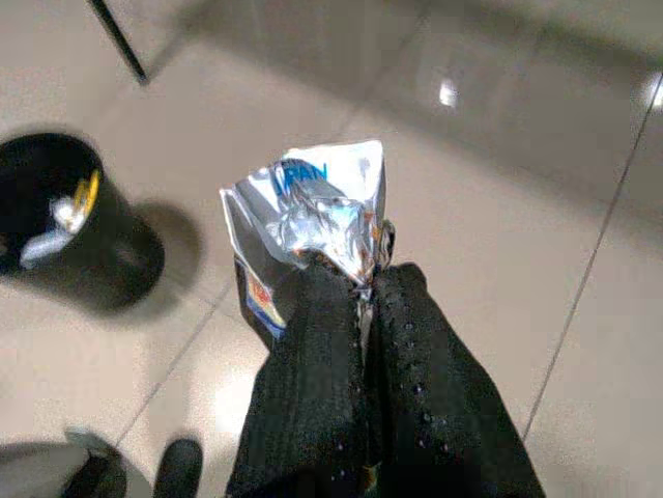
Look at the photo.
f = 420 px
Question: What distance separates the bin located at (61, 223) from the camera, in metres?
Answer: roughly 0.670 metres

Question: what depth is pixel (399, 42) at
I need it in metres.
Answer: roughly 0.949 metres

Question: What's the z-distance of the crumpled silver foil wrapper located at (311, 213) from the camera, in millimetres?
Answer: roughly 102 millimetres

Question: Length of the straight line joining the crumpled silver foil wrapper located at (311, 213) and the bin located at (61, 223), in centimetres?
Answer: roughly 71.7 centimetres

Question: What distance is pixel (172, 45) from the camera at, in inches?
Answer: roughly 41.1 inches

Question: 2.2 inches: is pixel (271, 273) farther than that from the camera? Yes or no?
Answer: yes

